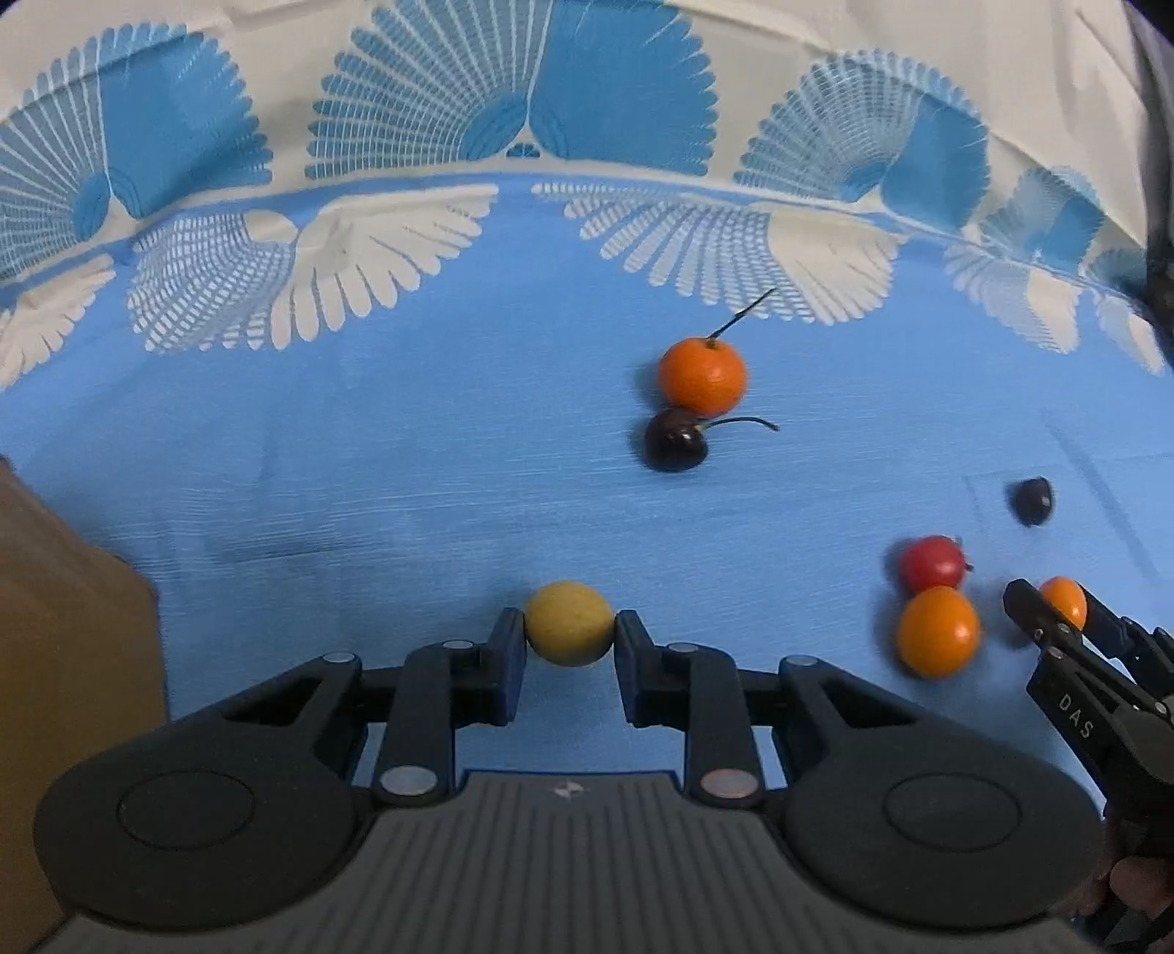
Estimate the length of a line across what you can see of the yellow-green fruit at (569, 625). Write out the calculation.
True size: about 2.3 cm
Edges: (569, 581), (569, 665)
Apparent size = 665 - 581 = 84 px
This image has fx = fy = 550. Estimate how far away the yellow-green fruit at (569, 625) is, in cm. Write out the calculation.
Distance = focal length * true size / apparent size = 550 * 2.3 / 84 = 15.1 cm
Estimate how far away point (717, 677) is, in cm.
9.1
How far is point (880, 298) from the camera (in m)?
0.312
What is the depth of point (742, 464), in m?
0.234
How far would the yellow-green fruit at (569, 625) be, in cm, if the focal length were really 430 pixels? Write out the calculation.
Distance = focal length * true size / apparent size = 430 * 2.3 / 84 = 11.8 cm
